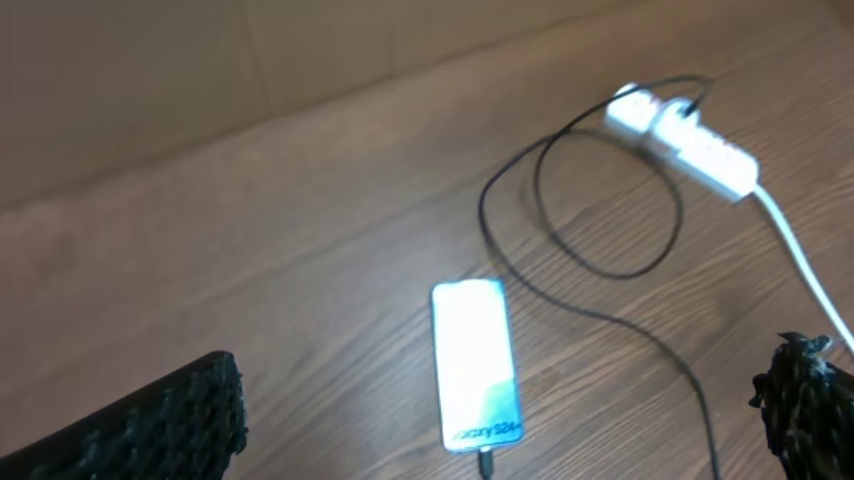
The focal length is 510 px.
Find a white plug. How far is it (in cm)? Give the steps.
Pixel: (650, 121)
Edge pixels: (621, 99), (756, 178)
Size in pixels = √((756 − 621)² + (178 − 99)²) = 156 px
Real size ≈ 19.8 cm
Depth = focal length × real size ÷ size in pixels = 510 × 19.8 ÷ 156 = 64.7 cm
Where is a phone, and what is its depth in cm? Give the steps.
Pixel: (473, 345)
Edge pixels: (464, 281), (484, 448)
Size in pixels = √((484 − 464)² + (448 − 281)²) = 168 px
Real size ≈ 15.8 cm
Depth = focal length × real size ÷ size in pixels = 510 × 15.8 ÷ 168 = 48.0 cm
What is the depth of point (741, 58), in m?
0.769
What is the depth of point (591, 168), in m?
0.632
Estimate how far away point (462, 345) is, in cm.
50.6
